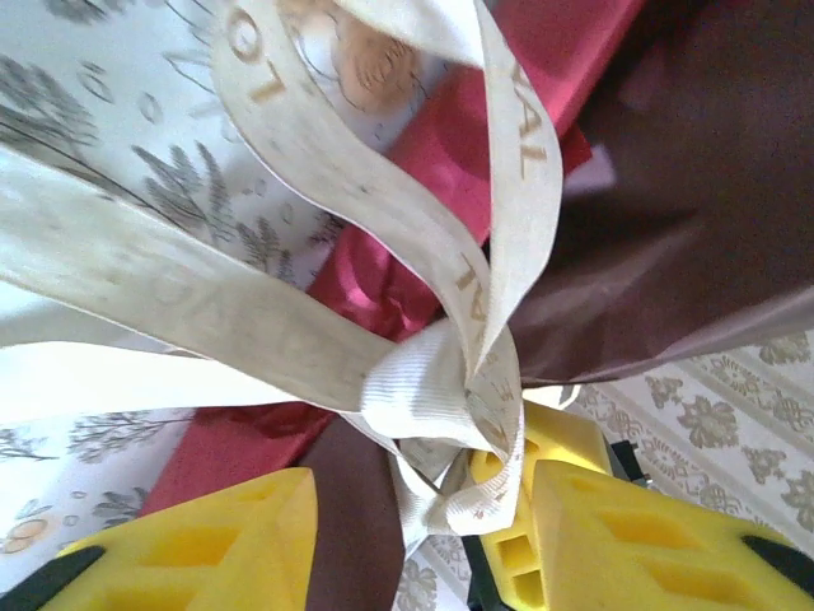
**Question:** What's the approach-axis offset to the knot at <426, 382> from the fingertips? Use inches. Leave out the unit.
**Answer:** 0.7

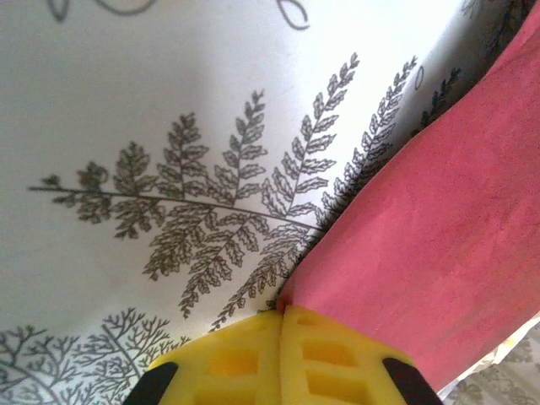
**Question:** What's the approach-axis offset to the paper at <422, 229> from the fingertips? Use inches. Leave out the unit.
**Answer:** 0.5

